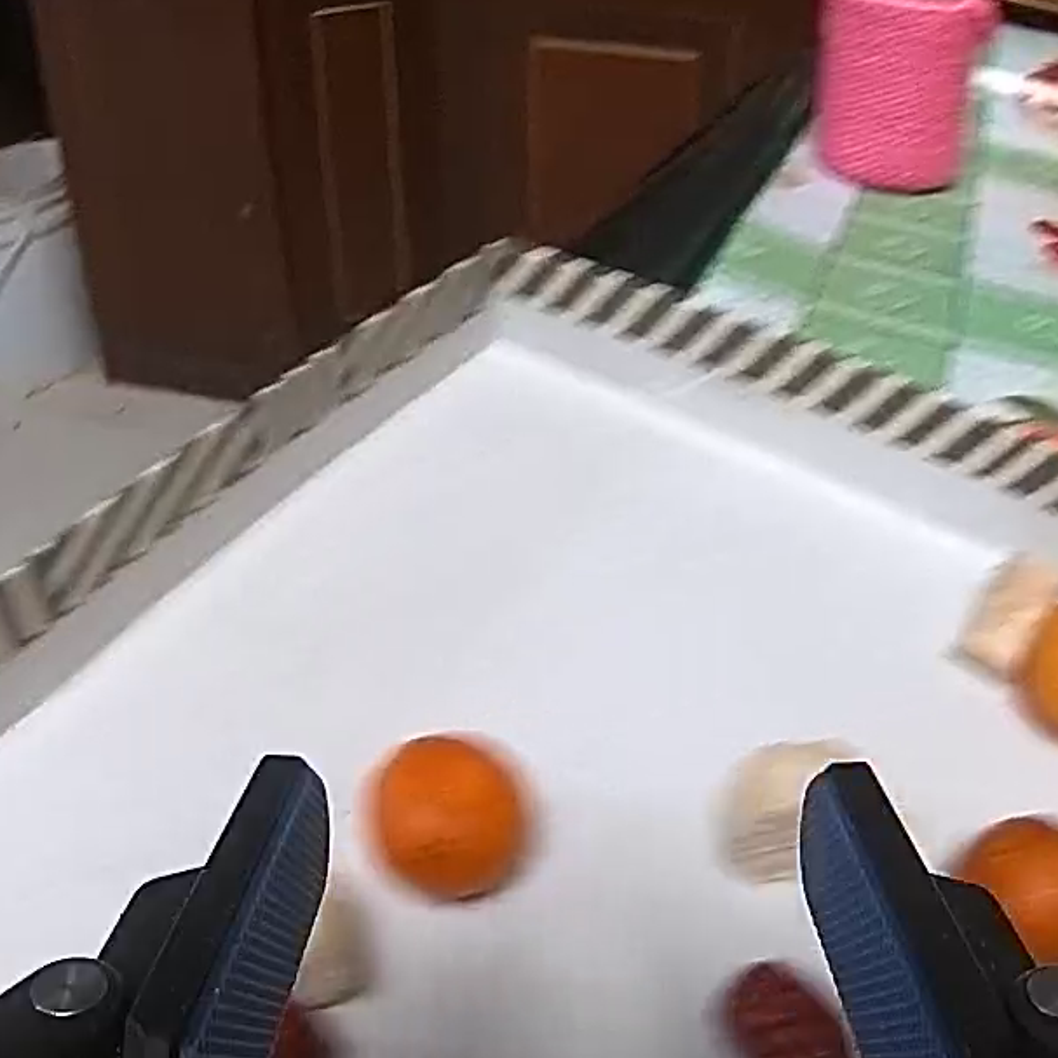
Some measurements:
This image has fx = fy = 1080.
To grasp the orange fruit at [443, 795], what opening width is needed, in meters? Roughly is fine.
0.03 meters

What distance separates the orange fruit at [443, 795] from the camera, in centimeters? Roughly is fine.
19 centimeters

